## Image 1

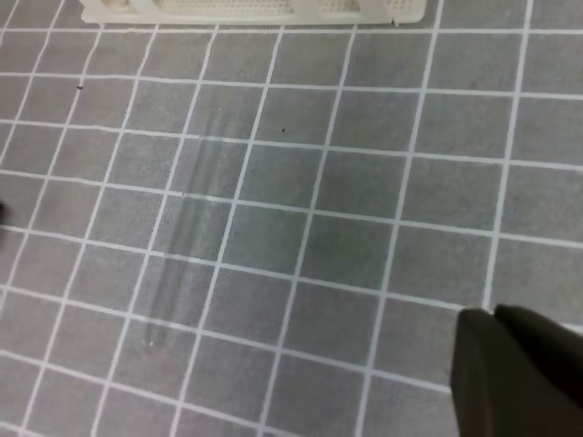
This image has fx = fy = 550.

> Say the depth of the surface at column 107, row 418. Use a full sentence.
From where the picture was taken, the surface at column 107, row 418 is about 30.6 cm away.
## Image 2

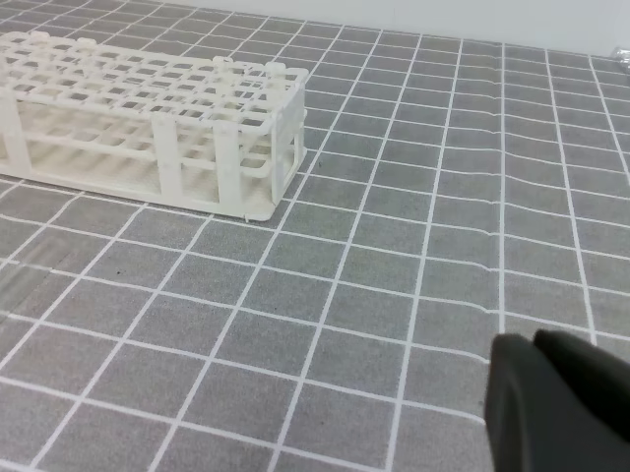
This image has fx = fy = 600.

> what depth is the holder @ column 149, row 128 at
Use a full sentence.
The picture puts the holder @ column 149, row 128 at a depth of 40.0 cm.
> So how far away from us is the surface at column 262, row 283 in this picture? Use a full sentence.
From the lens, the surface at column 262, row 283 is about 34.6 cm away.
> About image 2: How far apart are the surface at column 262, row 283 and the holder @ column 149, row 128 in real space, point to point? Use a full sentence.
Measured in 3D, the distance from the surface at column 262, row 283 to the holder @ column 149, row 128 is 13.9 cm.
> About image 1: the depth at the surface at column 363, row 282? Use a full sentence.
The surface at column 363, row 282 sits 28.4 cm from the camera.
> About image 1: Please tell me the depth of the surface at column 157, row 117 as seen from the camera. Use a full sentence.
Seen from the camera, the surface at column 157, row 117 lies at a depth of 36.1 cm.
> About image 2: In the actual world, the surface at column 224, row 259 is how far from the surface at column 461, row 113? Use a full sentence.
The straight-line distance between the surface at column 224, row 259 and the surface at column 461, row 113 is 29.4 cm.
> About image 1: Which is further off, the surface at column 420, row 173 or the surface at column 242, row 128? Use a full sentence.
Between the surface at column 420, row 173 and the surface at column 242, row 128, the object deeper in the scene is the surface at column 242, row 128.
